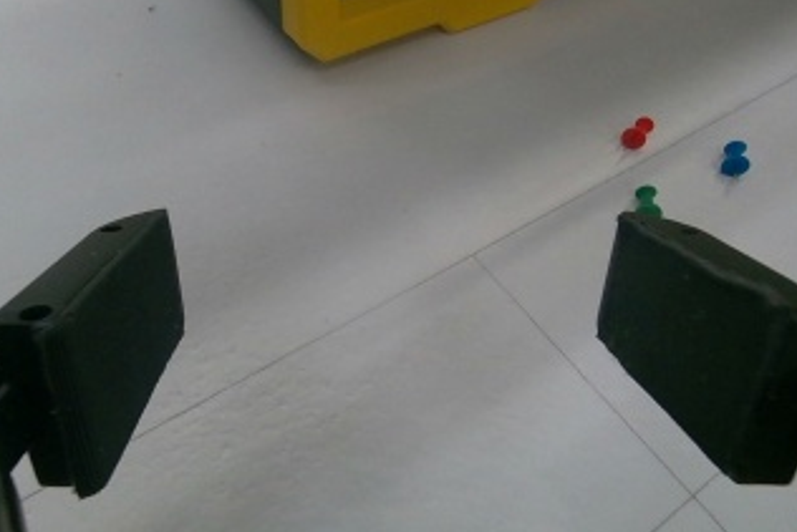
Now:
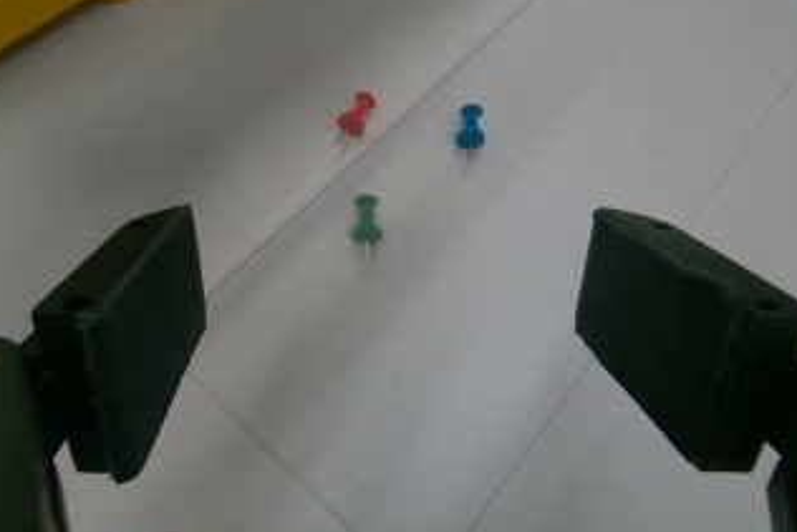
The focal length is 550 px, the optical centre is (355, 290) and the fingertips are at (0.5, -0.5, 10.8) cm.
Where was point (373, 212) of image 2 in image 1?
[652, 201]
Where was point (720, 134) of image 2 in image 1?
out of view
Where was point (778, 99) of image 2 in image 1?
out of view
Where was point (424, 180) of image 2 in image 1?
[689, 192]
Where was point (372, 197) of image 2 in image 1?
[652, 189]
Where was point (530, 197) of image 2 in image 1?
[789, 220]
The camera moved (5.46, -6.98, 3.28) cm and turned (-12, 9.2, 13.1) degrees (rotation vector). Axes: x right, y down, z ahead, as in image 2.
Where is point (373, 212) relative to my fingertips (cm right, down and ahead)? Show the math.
Same point in image 1: (652, 201)
Lens distortion: small
Corrected for the turn = (652, 201) rotated by (12, -9.2, -13.1) degrees = (522, 31)
Shift in y = 31 - 212 = -181 px
Pixels from centre = 31 - 290 = -259 px
Depth = (focal length * move down - pixels from centre * move ahead) / shift = (550 * (-6.98) - (-259) * 3.28) / (-181) = (-3839 - (-849.52)) / (-181) = -2989.48 / (-181) = 16.5 cm
Right of the camera = (x - centre x) * depth / focal length = (373 - 355) * 16.5 / 550 = 0.5 cm
Down from the camera = (y - centre y) * depth / focal length = (212 - 290) * 16.5 / 550 = -2.3 cm
Offset = (right, down, depth) - fingertips = (0.5, -2.3, 16.5) - (0.5, -0.5, 10.8) = (0.0, -1.8, 5.7) cm
Between the fingers? no
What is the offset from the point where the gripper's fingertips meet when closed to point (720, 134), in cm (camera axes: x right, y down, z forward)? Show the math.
Same point in image 1: out of view, so can't triangulate
Depth by eye: about 19.0 cm
Right of the camera = (x - centre x) * depth / focal length = (720 - 355) * 19.0 / 550 = 12.6 cm
Down from the camera = (y - centre y) * depth / focal length = (134 - 290) * 19.0 / 550 = -5.4 cm
Offset = (right, down, depth) - fingertips = (12.6, -5.4, 19.0) - (0.5, -0.5, 10.8) = (12.1, -4.9, 8.2) cm
Between the fingers? no
